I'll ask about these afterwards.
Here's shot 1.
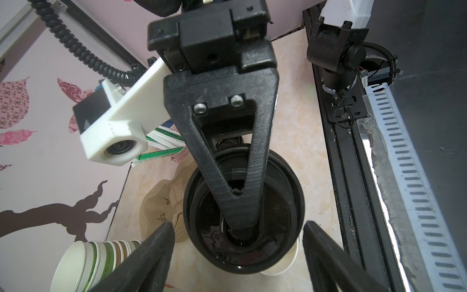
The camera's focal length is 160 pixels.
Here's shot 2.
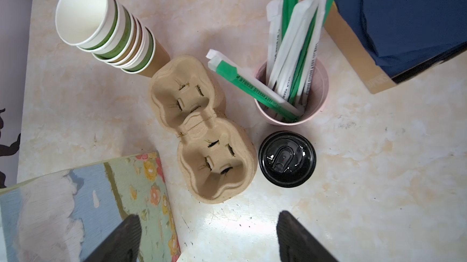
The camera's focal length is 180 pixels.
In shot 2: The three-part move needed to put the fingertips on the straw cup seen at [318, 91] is 0.165 m to the right, 0.002 m up and 0.190 m forward.
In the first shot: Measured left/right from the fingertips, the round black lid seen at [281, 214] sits 0.030 m to the right.
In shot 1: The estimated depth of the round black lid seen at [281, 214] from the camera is 0.105 m.
